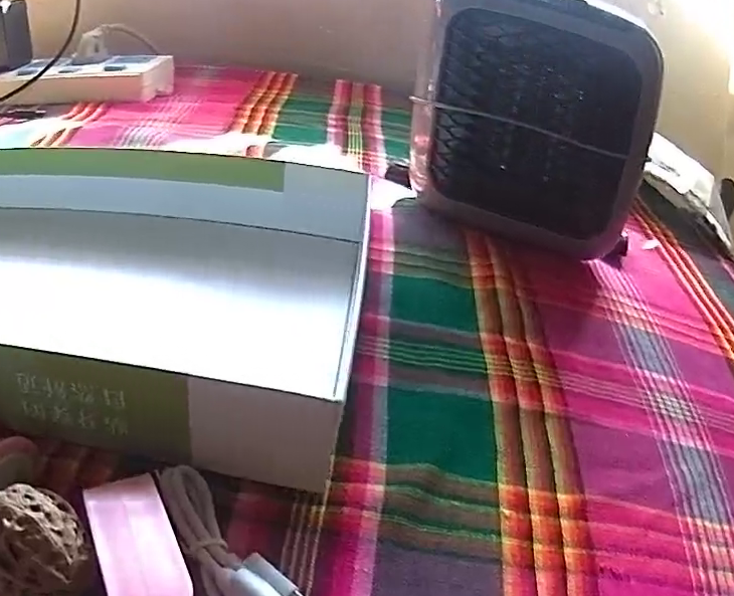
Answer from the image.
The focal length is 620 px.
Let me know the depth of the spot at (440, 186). Approximately 31 centimeters
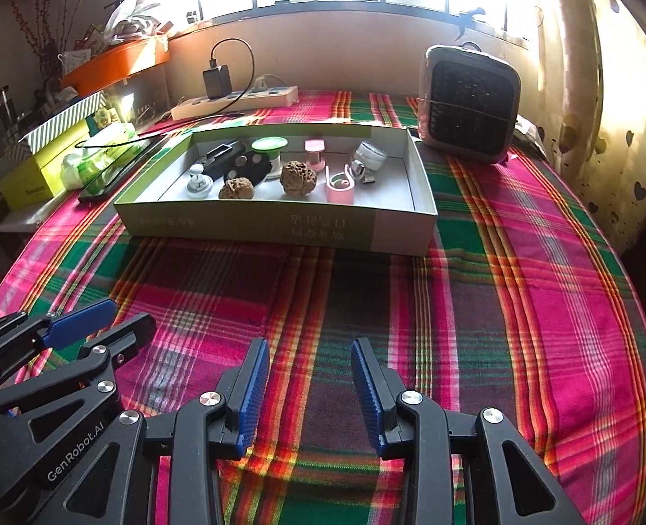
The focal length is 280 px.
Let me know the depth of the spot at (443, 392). Approximately 12 centimeters
